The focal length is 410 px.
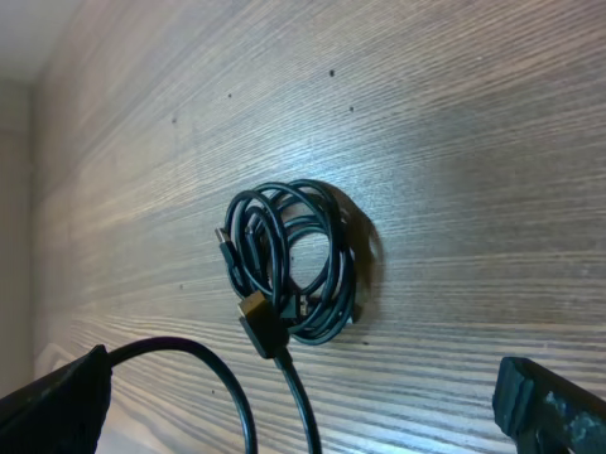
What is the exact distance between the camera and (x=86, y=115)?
642 millimetres

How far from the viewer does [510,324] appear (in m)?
0.200

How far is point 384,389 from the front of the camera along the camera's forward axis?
0.251 metres

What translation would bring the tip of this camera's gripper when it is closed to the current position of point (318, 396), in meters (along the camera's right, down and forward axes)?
(0.010, 0.085, 0.194)

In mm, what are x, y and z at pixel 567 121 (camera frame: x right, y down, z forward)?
(121, -48, 184)

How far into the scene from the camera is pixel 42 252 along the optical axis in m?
0.807

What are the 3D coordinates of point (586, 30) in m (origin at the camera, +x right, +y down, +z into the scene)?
(0.127, -0.088, 0.180)

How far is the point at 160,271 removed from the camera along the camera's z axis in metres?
0.457

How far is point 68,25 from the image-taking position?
0.719m

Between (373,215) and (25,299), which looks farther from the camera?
(25,299)

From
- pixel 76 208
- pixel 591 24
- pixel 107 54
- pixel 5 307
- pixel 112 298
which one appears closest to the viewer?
pixel 591 24

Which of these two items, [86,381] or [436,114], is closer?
[86,381]

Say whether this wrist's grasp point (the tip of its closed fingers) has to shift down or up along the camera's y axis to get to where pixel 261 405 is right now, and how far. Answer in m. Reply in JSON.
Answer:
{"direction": "down", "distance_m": 0.110}

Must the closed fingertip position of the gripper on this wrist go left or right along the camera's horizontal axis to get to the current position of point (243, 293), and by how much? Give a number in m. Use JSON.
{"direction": "left", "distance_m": 0.046}

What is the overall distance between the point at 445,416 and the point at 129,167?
459 mm

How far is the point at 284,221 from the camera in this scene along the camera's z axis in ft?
1.034

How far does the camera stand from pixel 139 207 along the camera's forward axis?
498mm

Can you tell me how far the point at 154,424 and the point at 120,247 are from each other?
0.222 metres

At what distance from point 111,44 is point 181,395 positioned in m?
0.481

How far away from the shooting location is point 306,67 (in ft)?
0.997

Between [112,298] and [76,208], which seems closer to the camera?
[112,298]

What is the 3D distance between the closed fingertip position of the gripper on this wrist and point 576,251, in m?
0.151

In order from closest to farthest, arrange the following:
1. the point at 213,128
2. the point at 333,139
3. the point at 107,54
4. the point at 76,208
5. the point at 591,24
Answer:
1. the point at 591,24
2. the point at 333,139
3. the point at 213,128
4. the point at 107,54
5. the point at 76,208

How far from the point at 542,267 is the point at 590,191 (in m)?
0.040

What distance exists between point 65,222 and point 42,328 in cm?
24.2

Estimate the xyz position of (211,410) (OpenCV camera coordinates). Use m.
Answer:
(-0.085, 0.171, 0.382)

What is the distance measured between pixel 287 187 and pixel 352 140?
0.055 meters
